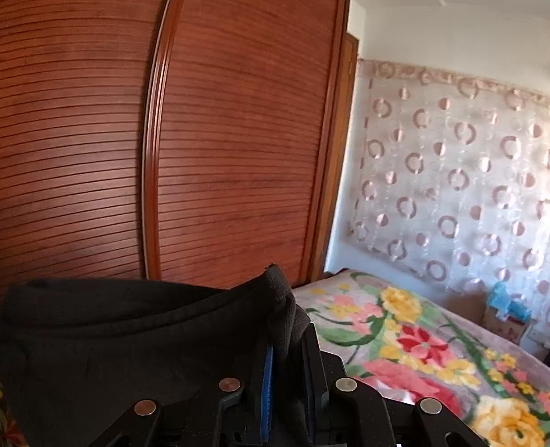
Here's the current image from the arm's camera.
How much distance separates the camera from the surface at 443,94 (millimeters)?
approx. 1569 millimeters
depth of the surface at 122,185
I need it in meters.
approx. 0.649 meters
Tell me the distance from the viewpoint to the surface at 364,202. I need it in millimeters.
approx. 2129 millimeters
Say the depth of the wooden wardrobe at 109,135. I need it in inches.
approx. 23.3 inches
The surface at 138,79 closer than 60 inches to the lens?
yes
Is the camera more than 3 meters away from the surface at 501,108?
no
